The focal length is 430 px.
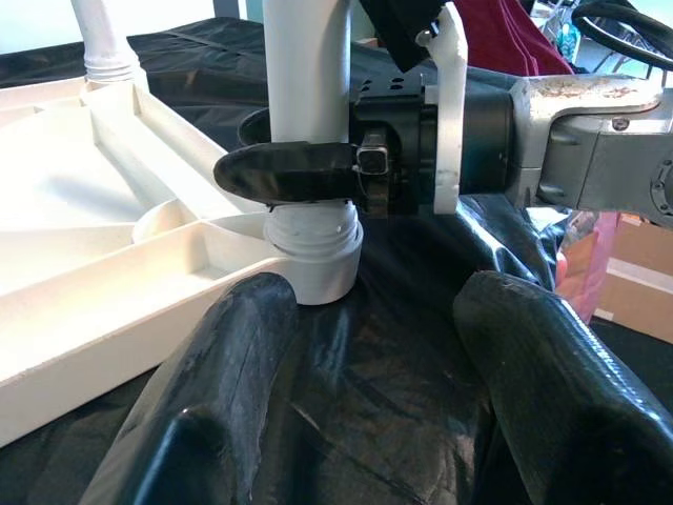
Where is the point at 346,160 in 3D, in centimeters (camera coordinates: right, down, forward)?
(0.2, -3.6, 16.6)

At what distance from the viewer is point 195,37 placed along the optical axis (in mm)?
589

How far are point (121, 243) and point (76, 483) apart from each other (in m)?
0.108

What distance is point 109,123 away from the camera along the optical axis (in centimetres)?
31.0

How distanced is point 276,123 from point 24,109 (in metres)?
0.265

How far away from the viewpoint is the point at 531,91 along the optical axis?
16.9 cm

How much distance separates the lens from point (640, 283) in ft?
3.031

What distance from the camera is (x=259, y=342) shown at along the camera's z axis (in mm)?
74

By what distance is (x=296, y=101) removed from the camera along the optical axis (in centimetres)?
16.7

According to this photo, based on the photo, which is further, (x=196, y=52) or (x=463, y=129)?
(x=196, y=52)

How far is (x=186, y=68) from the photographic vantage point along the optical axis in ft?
1.557

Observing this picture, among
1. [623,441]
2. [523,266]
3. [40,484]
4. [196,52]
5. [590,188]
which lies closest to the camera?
[623,441]

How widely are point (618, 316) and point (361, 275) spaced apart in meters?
0.993

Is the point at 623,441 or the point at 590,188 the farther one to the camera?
the point at 590,188

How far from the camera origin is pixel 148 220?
220 mm

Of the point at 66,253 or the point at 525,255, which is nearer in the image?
the point at 66,253

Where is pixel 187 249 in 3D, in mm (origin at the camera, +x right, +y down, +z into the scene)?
(-74, -2, 205)

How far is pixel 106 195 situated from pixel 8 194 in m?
0.055

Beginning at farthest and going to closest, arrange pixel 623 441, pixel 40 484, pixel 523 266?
pixel 523 266, pixel 40 484, pixel 623 441

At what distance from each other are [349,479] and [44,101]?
36.2 cm

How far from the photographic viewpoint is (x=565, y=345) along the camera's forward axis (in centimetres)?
6.6

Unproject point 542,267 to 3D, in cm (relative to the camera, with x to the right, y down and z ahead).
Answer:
(11.4, 0.8, 24.1)

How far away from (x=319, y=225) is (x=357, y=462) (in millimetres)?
97
